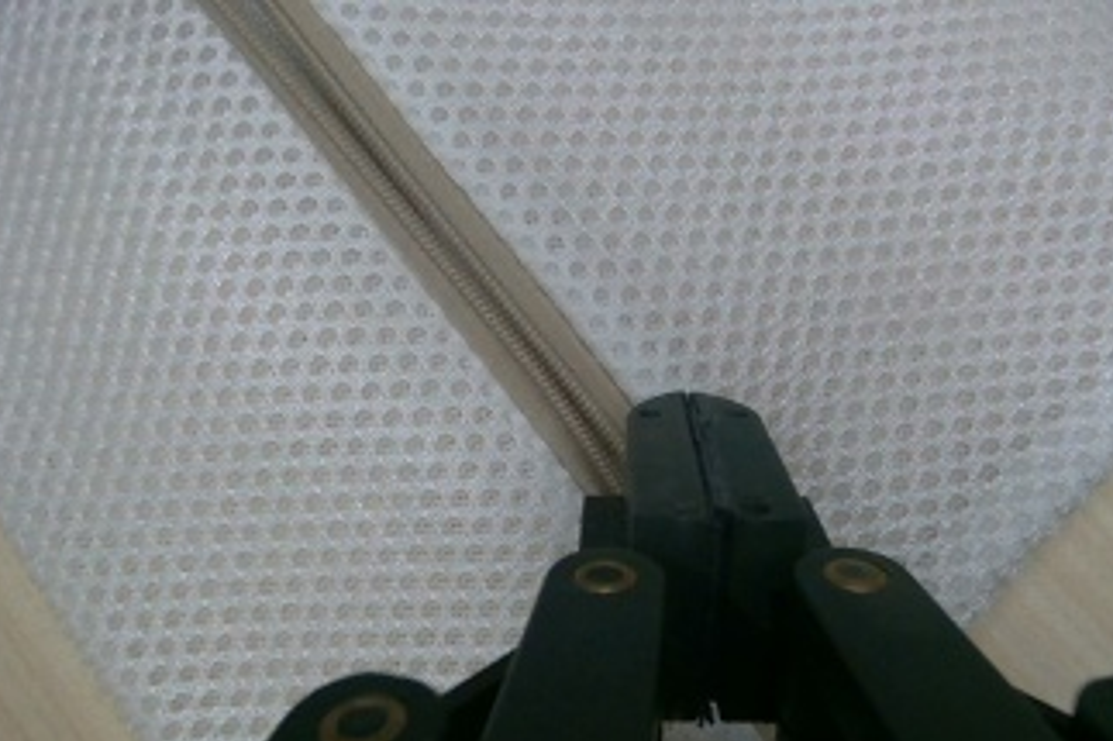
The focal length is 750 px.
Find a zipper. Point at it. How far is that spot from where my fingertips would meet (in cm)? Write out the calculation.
Where the fingertips would meet: at (681, 456), depth ≈ 11.2 cm
Zipper: at (446, 242), depth ≈ 12.2 cm
Ahead = object depth − fingertip depth = 12.2 − 11.2 = 1.0 cm
Right of the fingertips ≈ -3.7 cm
Down from the fingertips ≈ -3.4 cm
Total distance = √(ahead² + right² + down²) = √(1.0² + (-3.7)² + (-3.4)²) = 5.1 cm
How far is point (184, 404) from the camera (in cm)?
11.8
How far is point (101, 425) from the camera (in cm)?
11.8
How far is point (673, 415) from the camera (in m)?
0.09
